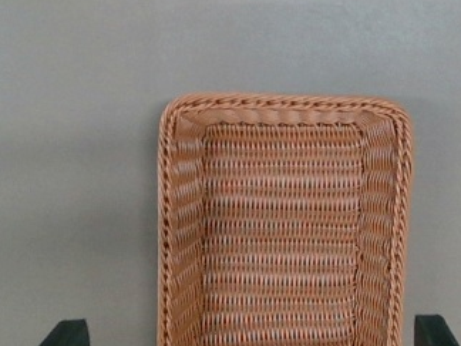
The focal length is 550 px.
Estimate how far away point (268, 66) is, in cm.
58.0
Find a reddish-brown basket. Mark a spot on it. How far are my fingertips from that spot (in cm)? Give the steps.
Where the fingertips would meet: pixel (253, 326), depth ≈ 16.4 cm
Reddish-brown basket: pixel (286, 259), depth ≈ 59.9 cm
Ahead = object depth − fingertip depth = 59.9 − 16.4 = 43.5 cm
Right of the fingertips ≈ 0.8 cm
Down from the fingertips ≈ 8.5 cm
Straight-line distance = √(ahead² + right² + down²) = √(43.5² + 0.8² + 8.5²) = 44.3 cm
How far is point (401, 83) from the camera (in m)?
0.587
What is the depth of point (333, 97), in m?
0.531
